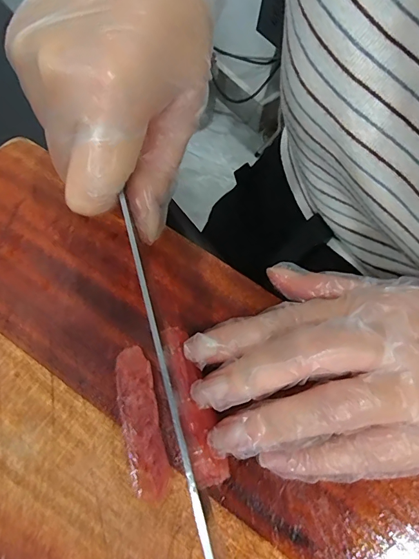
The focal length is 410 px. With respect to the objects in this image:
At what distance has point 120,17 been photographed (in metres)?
0.147

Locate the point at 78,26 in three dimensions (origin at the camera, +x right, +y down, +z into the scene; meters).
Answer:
(-0.047, -0.090, 0.145)

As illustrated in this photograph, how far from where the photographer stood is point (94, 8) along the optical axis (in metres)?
0.149

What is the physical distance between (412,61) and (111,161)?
0.149 m

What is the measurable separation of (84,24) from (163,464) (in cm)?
17.1

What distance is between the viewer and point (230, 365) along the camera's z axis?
0.169m

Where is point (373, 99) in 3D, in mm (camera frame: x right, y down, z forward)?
(83, -91, 204)

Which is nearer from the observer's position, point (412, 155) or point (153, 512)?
point (153, 512)

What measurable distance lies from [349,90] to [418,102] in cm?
3.3

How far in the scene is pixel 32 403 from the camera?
17.7 cm

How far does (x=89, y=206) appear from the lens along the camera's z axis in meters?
0.153

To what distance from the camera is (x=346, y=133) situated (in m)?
0.218

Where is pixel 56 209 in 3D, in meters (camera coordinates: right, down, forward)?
(-0.083, -0.038, 0.220)

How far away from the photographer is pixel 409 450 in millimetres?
151

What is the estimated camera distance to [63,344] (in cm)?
18.9

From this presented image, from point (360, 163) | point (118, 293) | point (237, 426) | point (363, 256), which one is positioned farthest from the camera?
point (363, 256)

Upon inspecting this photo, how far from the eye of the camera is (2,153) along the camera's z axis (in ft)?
0.764

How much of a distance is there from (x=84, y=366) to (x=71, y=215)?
84mm

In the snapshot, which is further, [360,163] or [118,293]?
[360,163]

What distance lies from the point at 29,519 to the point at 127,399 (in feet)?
0.186

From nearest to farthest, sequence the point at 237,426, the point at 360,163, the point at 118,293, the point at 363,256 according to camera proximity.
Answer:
the point at 237,426 → the point at 118,293 → the point at 360,163 → the point at 363,256

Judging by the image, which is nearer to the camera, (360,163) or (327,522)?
(327,522)
